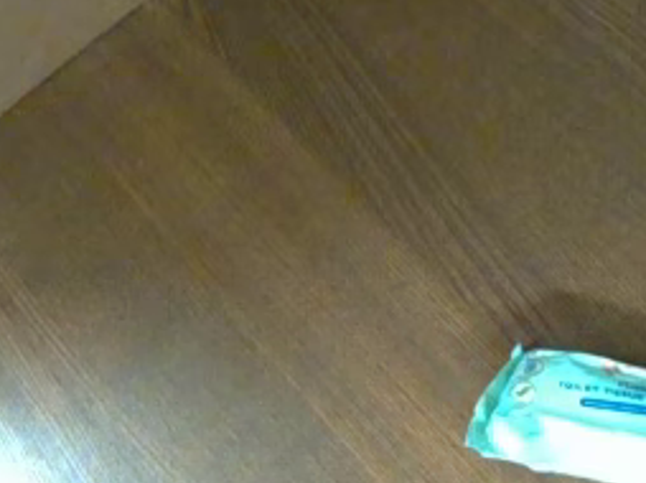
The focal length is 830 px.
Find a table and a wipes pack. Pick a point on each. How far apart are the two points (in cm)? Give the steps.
Table: at (199, 163), depth: about 50.5 cm
Wipes pack: at (601, 423), depth: about 38.8 cm
Gap across the image: about 26.2 cm
Depth gap = 50.5 - 38.8 = 11.7 cm
Distance = sqrt(gap across the image^2 + depth gap^2) = sqrt(26.2^2 + 11.7^2) = 28.7 cm
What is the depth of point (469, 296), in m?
0.464
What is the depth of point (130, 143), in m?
0.514
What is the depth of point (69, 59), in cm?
53.6
